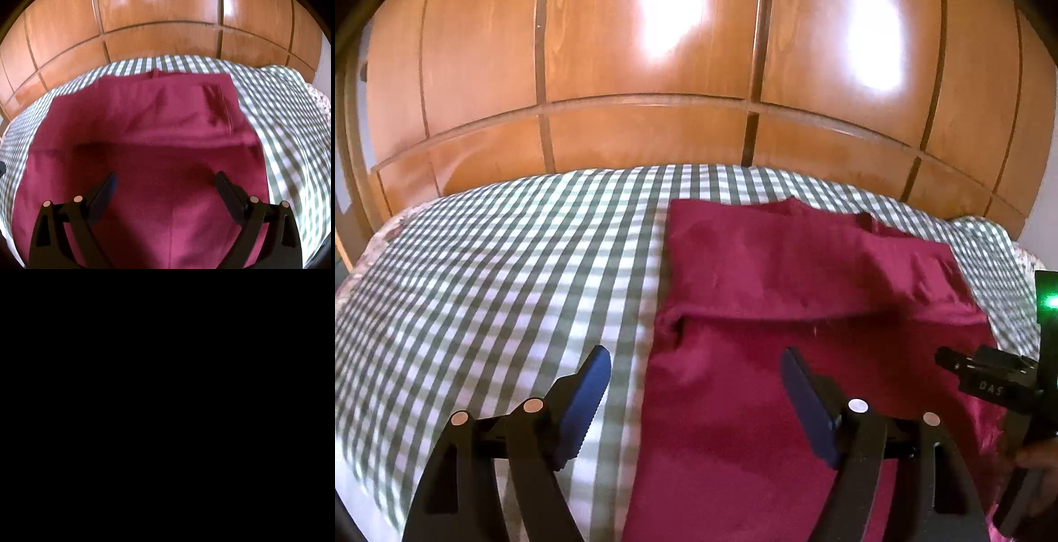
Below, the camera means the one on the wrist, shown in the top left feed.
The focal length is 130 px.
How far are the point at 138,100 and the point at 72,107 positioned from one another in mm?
135

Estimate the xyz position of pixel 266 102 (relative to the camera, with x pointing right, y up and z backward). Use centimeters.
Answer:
(23.5, 8.4, -21.5)

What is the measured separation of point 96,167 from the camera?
0.427 ft

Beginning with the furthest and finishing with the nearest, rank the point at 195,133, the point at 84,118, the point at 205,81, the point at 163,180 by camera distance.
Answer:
the point at 205,81, the point at 84,118, the point at 195,133, the point at 163,180

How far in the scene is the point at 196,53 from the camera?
14.15 inches

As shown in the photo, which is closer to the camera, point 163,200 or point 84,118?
point 163,200

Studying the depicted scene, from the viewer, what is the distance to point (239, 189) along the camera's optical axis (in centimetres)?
7.6

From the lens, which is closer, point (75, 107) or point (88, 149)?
point (88, 149)

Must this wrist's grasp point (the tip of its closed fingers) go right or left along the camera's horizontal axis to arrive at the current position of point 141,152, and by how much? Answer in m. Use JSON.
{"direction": "left", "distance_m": 0.025}

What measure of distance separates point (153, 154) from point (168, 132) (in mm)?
29

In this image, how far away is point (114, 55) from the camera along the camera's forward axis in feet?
1.143

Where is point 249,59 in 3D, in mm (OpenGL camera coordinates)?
(332, 311, -346)

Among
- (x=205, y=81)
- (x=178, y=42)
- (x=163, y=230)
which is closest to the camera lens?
(x=163, y=230)

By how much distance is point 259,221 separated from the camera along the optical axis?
0.044 meters

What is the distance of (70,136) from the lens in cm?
15.8

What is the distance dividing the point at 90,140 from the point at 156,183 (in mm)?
104

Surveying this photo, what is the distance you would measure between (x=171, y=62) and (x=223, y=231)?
0.384 meters

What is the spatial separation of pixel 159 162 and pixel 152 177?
17 mm

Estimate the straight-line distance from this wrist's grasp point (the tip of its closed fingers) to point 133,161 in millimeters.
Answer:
37

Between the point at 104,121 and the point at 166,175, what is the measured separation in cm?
10.9

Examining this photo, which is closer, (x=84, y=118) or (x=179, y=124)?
(x=179, y=124)

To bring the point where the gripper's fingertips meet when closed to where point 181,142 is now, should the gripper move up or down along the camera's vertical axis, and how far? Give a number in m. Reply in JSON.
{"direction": "up", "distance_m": 0.033}

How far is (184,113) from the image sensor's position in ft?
0.508

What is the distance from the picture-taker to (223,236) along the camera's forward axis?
7.9 cm

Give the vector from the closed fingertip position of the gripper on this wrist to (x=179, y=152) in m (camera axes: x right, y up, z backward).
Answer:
(0.014, 0.022, -0.003)

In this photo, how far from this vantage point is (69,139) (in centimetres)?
15.5

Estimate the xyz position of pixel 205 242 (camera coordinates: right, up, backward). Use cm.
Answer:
(3.6, -9.0, -8.0)
